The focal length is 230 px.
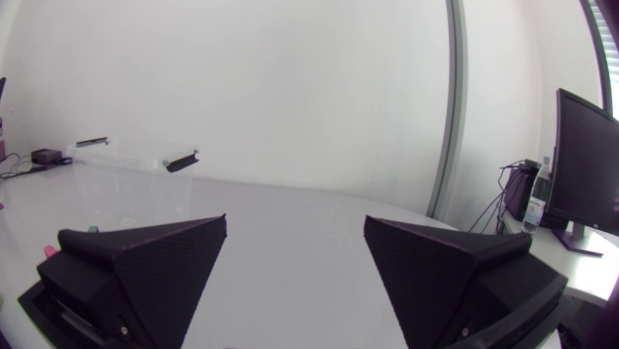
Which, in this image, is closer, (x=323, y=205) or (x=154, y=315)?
(x=154, y=315)

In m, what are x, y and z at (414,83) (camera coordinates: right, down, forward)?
(0.426, -0.357, 0.782)

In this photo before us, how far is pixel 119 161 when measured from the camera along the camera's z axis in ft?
0.840

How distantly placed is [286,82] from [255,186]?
0.377 meters

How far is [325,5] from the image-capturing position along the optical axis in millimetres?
658

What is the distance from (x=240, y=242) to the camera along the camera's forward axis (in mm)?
422

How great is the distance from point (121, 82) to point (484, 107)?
1.670 metres

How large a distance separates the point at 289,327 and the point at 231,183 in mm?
599

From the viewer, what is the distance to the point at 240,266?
0.351 meters

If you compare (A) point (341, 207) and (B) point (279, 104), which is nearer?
(A) point (341, 207)

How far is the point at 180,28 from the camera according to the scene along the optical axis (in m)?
0.607

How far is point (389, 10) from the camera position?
68.4cm

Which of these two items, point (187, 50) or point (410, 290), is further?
point (187, 50)

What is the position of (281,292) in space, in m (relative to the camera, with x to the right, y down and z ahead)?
(-0.040, 0.180, 0.306)

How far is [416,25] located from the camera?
28.05 inches

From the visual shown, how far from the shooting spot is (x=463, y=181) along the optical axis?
0.933 m

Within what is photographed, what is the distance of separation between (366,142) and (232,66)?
56.0 cm
